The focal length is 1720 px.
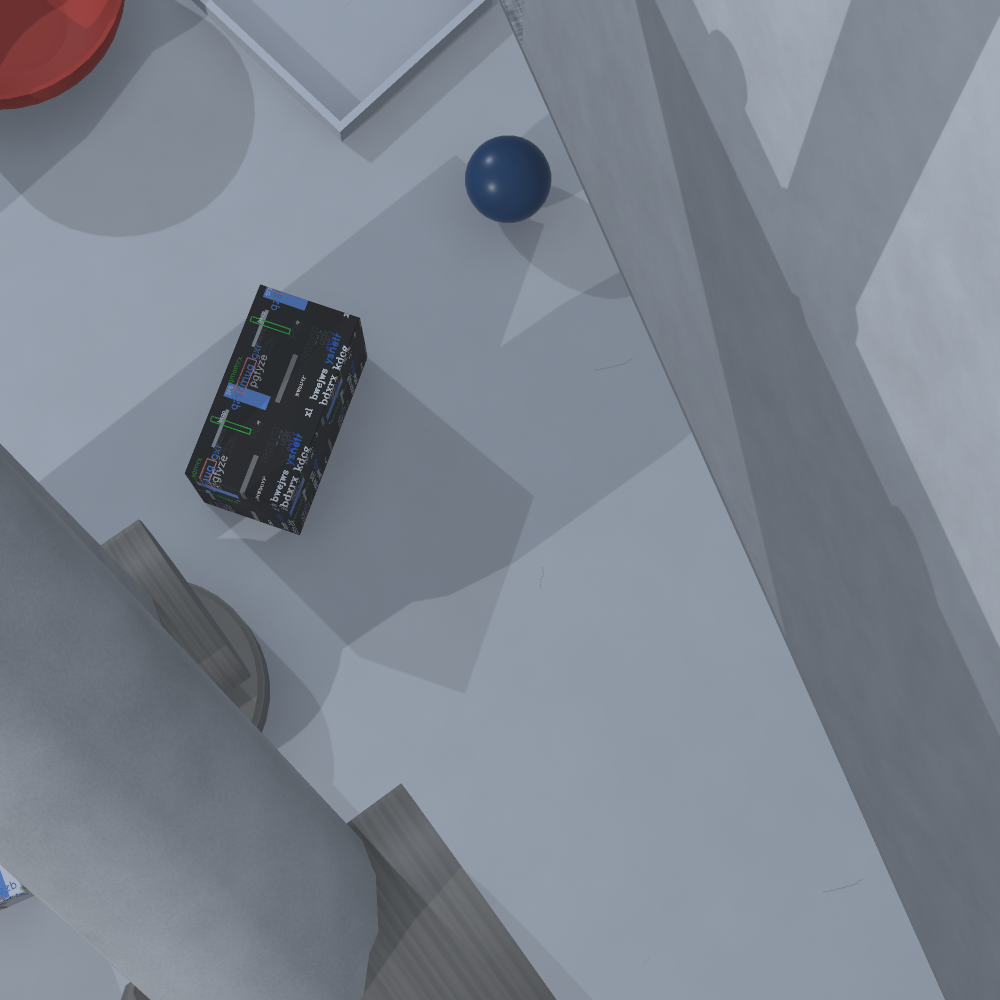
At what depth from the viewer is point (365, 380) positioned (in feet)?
3.698

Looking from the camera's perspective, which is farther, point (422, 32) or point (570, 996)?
point (422, 32)

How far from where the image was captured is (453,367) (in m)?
1.130

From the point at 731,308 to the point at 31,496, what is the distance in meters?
1.088

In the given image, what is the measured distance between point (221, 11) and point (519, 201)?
0.252 m

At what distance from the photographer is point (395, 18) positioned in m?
1.183

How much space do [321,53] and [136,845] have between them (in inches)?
31.55

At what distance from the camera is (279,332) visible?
1.050 metres

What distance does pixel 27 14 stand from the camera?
1178 millimetres

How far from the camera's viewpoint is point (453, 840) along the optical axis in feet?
3.481

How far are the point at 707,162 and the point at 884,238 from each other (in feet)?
1.099

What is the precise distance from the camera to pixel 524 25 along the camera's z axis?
186.4 centimetres

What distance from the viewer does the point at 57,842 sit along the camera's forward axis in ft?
1.566

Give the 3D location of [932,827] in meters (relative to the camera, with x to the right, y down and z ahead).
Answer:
(0.379, 0.287, 1.510)

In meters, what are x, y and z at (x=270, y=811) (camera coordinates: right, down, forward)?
(-0.068, 0.092, 0.510)

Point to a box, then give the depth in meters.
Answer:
(278, 409), 1.039 meters

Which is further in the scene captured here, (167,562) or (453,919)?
(167,562)

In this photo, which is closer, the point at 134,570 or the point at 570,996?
the point at 134,570
